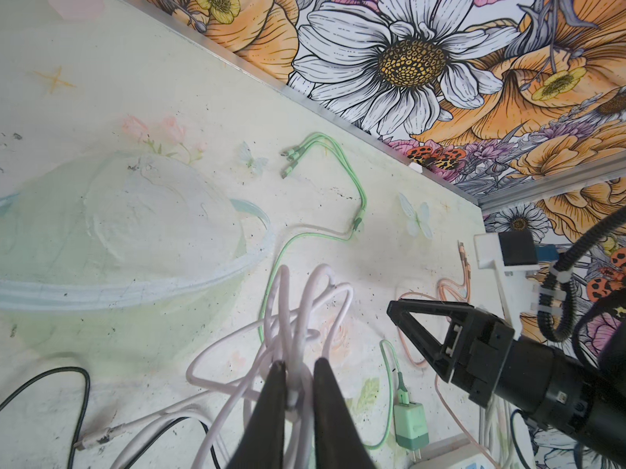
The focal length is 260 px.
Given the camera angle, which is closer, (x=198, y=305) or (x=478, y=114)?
(x=198, y=305)

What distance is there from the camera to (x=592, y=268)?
0.643 metres

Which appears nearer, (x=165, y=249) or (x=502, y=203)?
(x=165, y=249)

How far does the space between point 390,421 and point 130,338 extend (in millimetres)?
343

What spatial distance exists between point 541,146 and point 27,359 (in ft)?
2.825

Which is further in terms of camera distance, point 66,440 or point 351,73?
point 351,73

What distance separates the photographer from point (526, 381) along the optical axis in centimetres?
22.5

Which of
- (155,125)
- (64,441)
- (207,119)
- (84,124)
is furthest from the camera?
(207,119)

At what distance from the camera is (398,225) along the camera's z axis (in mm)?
505

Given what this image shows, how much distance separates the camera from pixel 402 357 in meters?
0.422

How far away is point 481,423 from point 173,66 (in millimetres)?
728

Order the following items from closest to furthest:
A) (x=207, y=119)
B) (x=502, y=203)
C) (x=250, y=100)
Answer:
(x=207, y=119), (x=250, y=100), (x=502, y=203)

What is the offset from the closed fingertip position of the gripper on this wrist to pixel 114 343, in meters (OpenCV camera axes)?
(-0.158, 0.036, 0.117)

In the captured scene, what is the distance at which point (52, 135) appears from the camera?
0.709 feet

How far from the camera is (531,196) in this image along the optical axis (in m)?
0.746

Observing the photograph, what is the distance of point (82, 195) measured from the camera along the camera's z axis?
220mm

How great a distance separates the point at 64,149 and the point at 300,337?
267mm

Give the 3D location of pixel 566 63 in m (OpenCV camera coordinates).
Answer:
(0.385, -0.243, 0.411)

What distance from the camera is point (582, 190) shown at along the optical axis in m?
0.677

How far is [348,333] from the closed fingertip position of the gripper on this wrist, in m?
0.287

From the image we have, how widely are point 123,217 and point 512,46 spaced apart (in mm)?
541

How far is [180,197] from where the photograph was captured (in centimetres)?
27.1

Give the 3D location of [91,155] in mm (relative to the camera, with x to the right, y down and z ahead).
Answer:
(-204, -68, 231)

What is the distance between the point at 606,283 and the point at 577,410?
0.611 meters

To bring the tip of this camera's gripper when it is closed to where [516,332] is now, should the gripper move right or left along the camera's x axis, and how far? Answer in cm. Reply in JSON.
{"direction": "right", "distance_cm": 17.7}

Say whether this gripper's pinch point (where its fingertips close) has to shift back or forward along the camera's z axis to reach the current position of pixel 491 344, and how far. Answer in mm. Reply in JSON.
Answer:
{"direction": "forward", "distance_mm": 128}

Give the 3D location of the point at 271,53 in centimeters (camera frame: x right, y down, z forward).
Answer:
(-6.4, -25.7, 38.8)
